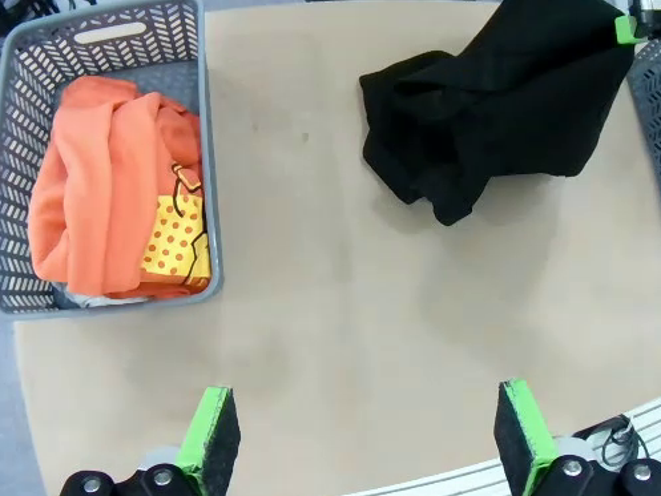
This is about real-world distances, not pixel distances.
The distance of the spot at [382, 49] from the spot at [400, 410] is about 435 mm.
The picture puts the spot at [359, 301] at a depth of 523 mm.
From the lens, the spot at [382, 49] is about 568 mm away.
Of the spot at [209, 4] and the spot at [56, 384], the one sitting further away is the spot at [209, 4].
